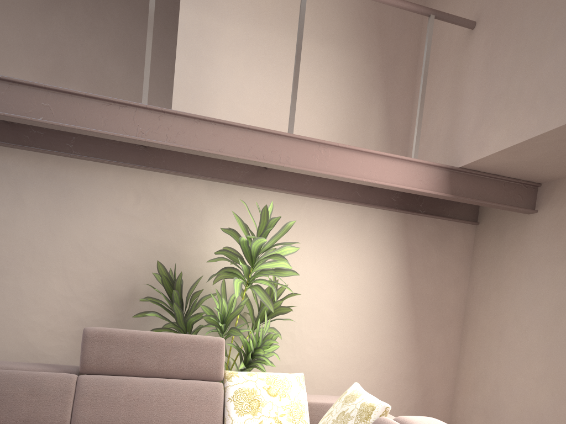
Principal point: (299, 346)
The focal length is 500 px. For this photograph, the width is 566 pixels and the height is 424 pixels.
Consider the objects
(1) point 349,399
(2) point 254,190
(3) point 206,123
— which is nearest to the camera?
(1) point 349,399

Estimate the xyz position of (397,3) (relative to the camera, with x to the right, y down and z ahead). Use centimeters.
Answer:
(63, -220, 321)

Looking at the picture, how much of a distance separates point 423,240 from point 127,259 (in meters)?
2.38

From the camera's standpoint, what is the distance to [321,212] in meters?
3.96

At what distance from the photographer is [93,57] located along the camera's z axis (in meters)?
5.02

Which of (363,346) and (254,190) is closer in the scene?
(254,190)

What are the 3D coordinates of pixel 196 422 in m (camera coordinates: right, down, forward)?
(-0.57, 0.42, 2.76)

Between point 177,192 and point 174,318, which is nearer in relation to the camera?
point 174,318

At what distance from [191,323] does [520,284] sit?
2.43 meters

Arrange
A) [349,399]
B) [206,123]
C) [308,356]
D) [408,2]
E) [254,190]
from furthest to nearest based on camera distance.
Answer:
[308,356], [254,190], [408,2], [206,123], [349,399]

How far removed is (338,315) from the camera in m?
4.09

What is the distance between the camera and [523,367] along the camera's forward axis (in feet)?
12.0

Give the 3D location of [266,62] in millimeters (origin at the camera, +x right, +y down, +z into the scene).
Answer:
(-258, -2158, 3815)

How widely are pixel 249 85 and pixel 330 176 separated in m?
1.21

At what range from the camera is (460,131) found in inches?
136

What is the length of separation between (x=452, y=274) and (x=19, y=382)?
133 inches

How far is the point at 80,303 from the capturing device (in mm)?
3558

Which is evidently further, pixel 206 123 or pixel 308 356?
pixel 308 356

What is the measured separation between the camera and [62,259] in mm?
3496

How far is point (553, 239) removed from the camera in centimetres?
347

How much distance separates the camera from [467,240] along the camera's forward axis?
171 inches

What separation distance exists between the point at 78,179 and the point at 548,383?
3.52 metres

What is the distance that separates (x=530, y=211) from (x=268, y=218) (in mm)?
1928
